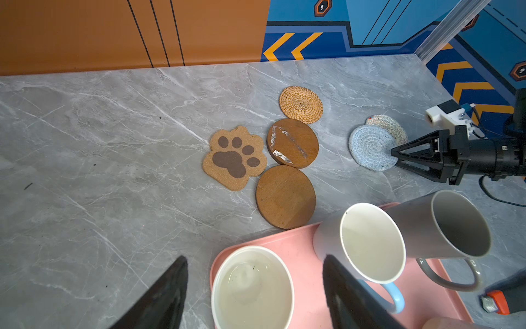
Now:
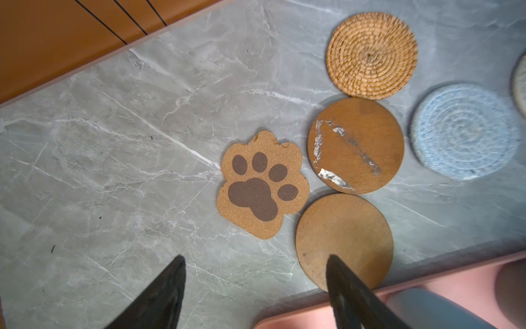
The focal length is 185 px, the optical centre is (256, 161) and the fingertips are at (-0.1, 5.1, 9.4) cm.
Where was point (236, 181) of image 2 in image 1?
[219, 151]
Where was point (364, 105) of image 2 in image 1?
[298, 123]
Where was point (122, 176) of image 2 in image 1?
[126, 138]
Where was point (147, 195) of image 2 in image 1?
[145, 153]
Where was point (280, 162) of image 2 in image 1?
[250, 144]
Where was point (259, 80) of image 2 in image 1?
[241, 102]
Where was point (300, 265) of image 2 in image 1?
[258, 210]
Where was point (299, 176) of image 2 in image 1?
[261, 153]
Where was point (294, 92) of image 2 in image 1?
[261, 112]
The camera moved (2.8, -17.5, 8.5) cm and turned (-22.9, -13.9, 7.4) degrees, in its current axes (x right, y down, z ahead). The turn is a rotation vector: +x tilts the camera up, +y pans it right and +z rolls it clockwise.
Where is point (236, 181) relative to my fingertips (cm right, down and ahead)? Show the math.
Match in image 1: (219, 151)
Lens distortion: small
Without the rotation = (219, 151) rotated by (22.9, 13.9, -7.4) degrees = (257, 74)
Parallax in y = 74 - 181 = -107 px
Pixels from centre = 74 - 161 = -87 px
Depth = (focal length * move down - pixels from centre * move ahead) / parallax = (185 * (-17.5) - (-87) * 8.5) / (-107) = (-3237.5 - (-739.5)) / (-107) = -2498 / (-107) = 23.3 cm
Right of the camera = (x - centre x) * depth / focal length = (236 - 256) * 23.3 / 185 = -2.5 cm
Down from the camera = (y - centre y) * depth / focal length = (181 - 161) * 23.3 / 185 = 2.5 cm
From the fingertips = (right, down, depth) - fingertips = (-2.5, 2.5, 23.3) - (-0.1, 5.1, 9.4) = (-2.4, -2.6, 13.9) cm
Between the fingers? no
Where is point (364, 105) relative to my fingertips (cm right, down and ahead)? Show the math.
Match in image 1: (298, 123)
Lens distortion: small
Without the rotation = (298, 123) rotated by (22.9, 13.9, -7.4) degrees = (351, 14)
Parallax in y = 14 - 105 = -91 px
Pixels from centre = 14 - 161 = -147 px
Depth = (focal length * move down - pixels from centre * move ahead) / parallax = (185 * (-17.5) - (-147) * 8.5) / (-91) = (-3237.5 - (-1249.5)) / (-91) = -1988 / (-91) = 21.8 cm
Right of the camera ≈ 12.7 cm
Down from the camera ≈ -6.2 cm
From the fingertips = (right, down, depth) - fingertips = (12.7, -6.2, 21.8) - (-0.1, 5.1, 9.4) = (12.8, -11.3, 12.4) cm
Between the fingers? no
